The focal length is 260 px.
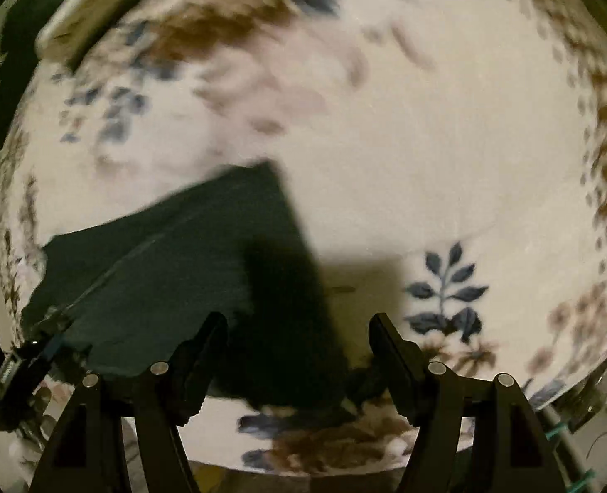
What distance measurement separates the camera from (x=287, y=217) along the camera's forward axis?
0.12 meters

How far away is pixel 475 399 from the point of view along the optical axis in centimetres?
5.7

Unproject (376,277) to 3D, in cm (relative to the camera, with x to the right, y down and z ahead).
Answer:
(3.5, 1.5, 11.7)

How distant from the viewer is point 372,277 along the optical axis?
11.8cm

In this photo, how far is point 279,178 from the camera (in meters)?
0.12

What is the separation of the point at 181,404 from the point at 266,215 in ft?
0.30

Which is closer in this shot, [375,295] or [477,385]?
[477,385]

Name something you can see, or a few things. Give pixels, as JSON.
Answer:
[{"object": "pants", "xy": [165, 275]}, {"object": "printed sheet", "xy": [422, 155]}]

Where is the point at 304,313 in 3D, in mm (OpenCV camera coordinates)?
(1, 33, 124)

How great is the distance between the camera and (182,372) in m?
0.07

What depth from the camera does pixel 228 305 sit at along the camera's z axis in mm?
128

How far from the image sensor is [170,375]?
0.225 feet

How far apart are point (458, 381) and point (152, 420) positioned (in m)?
0.09

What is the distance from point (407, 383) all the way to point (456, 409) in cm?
2.1

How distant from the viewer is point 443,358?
113 millimetres
